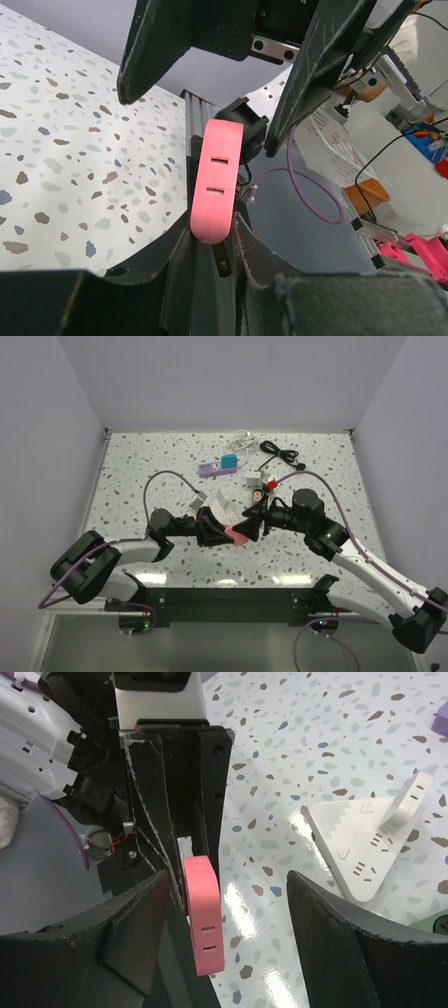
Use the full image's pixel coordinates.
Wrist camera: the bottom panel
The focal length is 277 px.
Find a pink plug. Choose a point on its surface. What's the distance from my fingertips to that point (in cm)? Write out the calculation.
Where the fingertips would meet: at (226, 877), depth ≈ 14.9 cm
Pink plug: at (205, 917), depth ≈ 14.4 cm
Forward = object depth − fingertip depth = 14.4 − 14.9 = -0.5 cm
Right of the fingertips ≈ -1.1 cm
Down from the fingertips ≈ 2.0 cm
Straight-line distance = √(forward² + right² + down²) = √((-0.5)² + (-1.1)² + 2.0²) = 2.3 cm
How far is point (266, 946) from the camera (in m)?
0.358
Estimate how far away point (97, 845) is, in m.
0.536
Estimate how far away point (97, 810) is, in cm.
42.2
